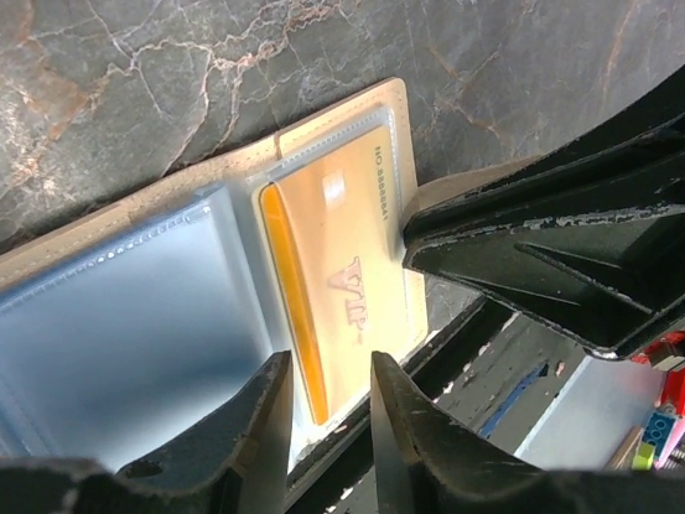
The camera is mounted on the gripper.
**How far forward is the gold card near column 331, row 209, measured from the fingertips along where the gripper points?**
About 38 millimetres.

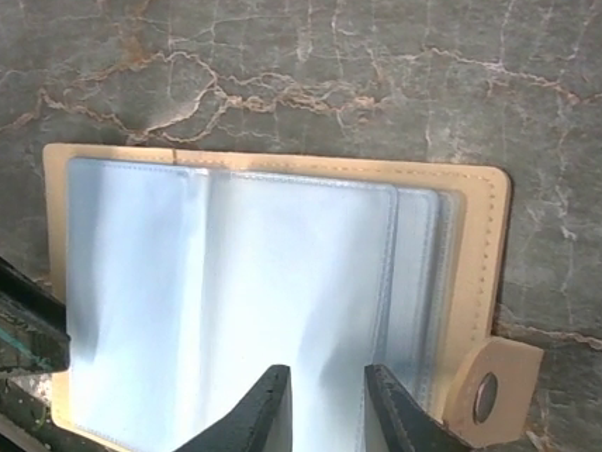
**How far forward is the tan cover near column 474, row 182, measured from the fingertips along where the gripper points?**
About 36 millimetres.

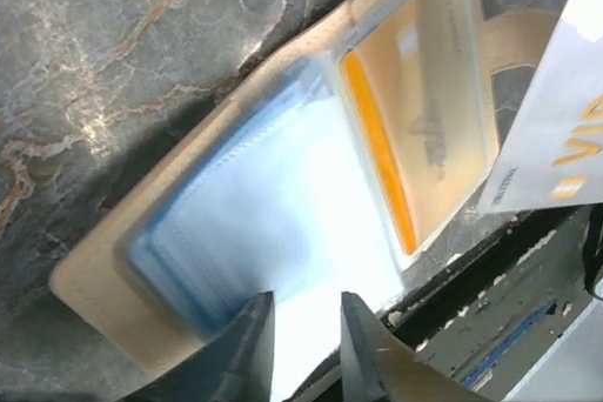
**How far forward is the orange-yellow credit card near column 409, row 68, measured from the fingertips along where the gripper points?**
About 59 millimetres.

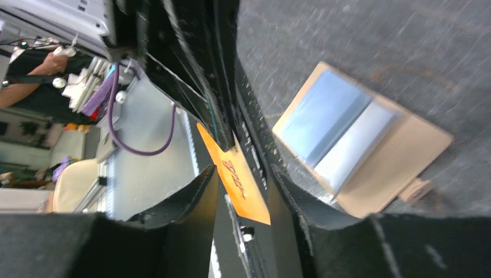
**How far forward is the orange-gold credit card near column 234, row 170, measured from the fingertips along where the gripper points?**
About 19 millimetres.

